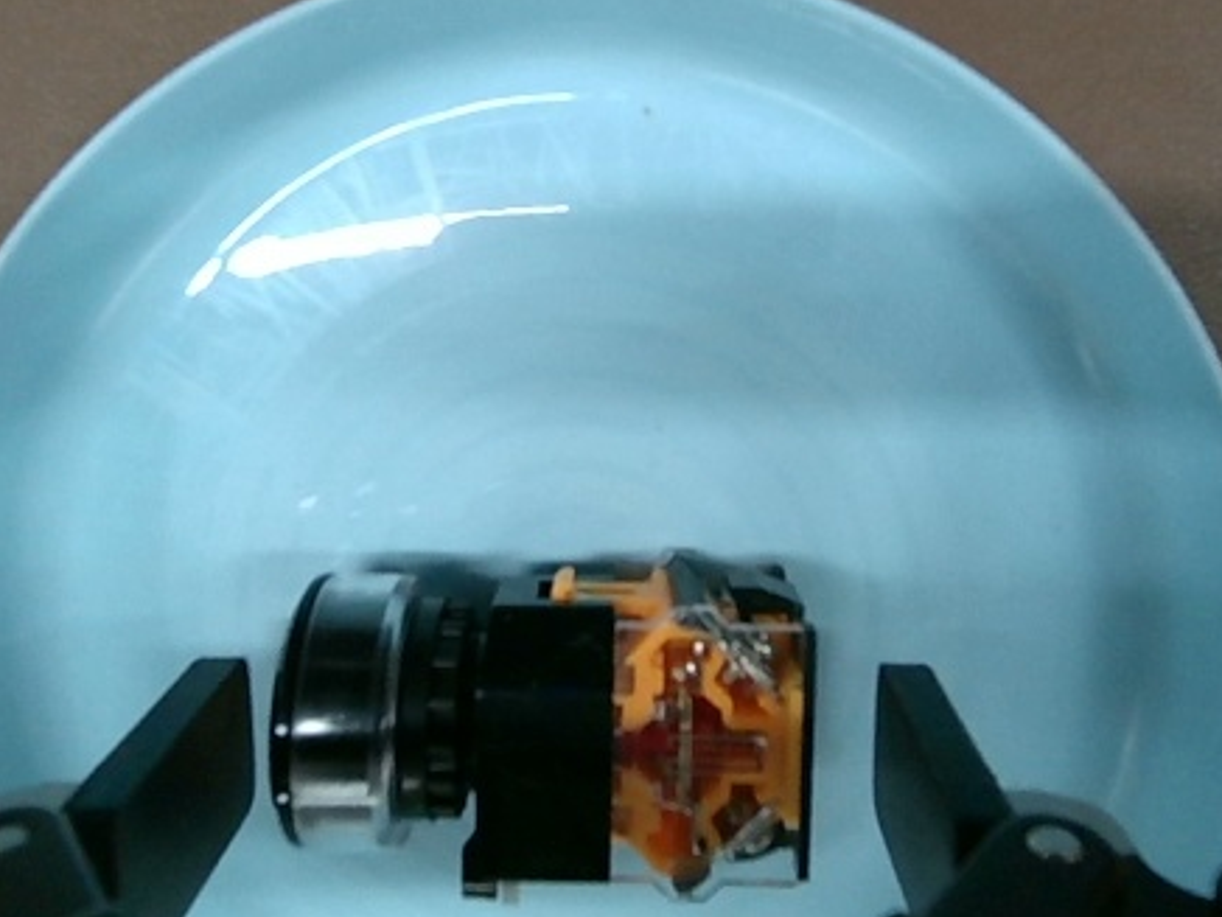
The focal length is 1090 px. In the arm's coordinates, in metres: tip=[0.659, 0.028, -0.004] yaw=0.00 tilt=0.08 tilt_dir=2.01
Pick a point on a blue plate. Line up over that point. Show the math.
Blue plate: at (564, 161)
Spot straight below the gripper: (563, 725)
Gap right in the picture: about 0.003 m
Gap up in the picture: about 0.084 m
Picture right, in the arm's axes = (cos(yaw), sin(yaw)) = (cos(0.00), sin(0.00)) = (1.000, 0.000)
Picture up, in the arm's axes = (-sin(yaw), cos(yaw)) = (0.000, 1.000)
Move = gap right * picture right + gap up * picture up = 0.003 * (1.000, 0.000) + 0.084 * (0.000, 1.000) = (0.003, 0.084) m
New position = tip + move = (0.659, 0.028) + (0.003, 0.084) = (0.662, 0.112) m
Length of the move = sqrt(0.003^2 + 0.084^2) = 0.084 m
Lined up already (within 0.02 m)? 0.084 >= 0.02, so no
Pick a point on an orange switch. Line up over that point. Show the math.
Orange switch: at (559, 727)
Spot straight below the gripper: (563, 725)
Gap right in the picture: about 0.003 m
Gap up in the picture: about 0.011 m
Picture right, in the arm's axes = (cos(yaw), sin(yaw)) = (cos(0.00), sin(0.00)) = (1.000, 0.000)
Picture up, in the arm's axes = (-sin(yaw), cos(yaw)) = (0.000, 1.000)
Move = gap right * picture right + gap up * picture up = 0.003 * (1.000, 0.000) + 0.011 * (0.000, 1.000) = (0.003, 0.011) m
New position = tip + move = (0.659, 0.028) + (0.003, 0.011) = (0.662, 0.039) m
Length of the move = sqrt(0.003^2 + 0.011^2) = 0.011 m
Lined up already (within 0.02 m)? 0.011 < 0.02, so yes
